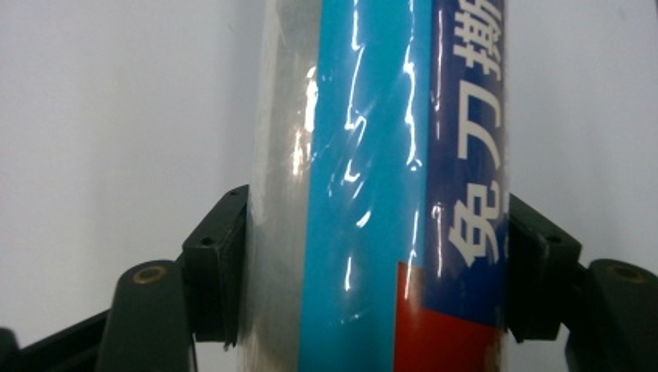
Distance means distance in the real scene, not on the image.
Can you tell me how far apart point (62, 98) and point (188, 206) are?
0.10 m

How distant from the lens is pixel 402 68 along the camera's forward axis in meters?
0.06

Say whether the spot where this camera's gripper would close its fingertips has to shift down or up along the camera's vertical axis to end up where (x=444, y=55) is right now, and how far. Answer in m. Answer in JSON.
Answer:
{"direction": "up", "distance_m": 0.032}

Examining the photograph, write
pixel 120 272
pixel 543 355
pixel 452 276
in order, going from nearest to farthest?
pixel 452 276, pixel 543 355, pixel 120 272

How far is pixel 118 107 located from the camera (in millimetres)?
180

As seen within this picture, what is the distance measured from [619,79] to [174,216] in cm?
20.9

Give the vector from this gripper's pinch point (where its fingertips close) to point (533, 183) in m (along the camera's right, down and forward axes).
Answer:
(0.077, -0.009, 0.028)

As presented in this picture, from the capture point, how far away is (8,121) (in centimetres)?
19.1

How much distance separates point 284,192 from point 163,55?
152 millimetres

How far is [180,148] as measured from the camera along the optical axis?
0.17 m

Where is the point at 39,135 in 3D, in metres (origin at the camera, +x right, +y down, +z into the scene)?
(-0.162, -0.028, 0.187)

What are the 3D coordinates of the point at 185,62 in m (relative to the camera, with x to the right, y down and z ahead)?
(-0.075, -0.064, 0.174)

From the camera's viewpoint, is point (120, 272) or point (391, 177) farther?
point (120, 272)

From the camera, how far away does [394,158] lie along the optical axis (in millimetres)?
61

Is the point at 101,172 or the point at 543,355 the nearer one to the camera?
the point at 543,355

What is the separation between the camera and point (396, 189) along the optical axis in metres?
0.06

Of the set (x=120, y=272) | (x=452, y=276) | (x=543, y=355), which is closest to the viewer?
(x=452, y=276)

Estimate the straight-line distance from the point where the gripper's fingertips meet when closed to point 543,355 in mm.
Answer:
97

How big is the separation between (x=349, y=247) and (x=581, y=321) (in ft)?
0.16

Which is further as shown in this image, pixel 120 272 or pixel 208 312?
pixel 120 272

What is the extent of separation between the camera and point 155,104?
176mm

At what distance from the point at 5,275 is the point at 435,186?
24.0cm

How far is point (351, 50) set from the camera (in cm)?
6.4

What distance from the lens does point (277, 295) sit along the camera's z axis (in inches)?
2.60

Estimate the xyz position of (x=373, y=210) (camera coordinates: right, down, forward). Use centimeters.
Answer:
(0.8, 0.4, 6.1)

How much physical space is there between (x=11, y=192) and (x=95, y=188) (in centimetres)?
5.4

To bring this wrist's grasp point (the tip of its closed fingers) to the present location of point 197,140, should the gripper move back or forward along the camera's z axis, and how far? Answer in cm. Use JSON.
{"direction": "forward", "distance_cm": 5.7}
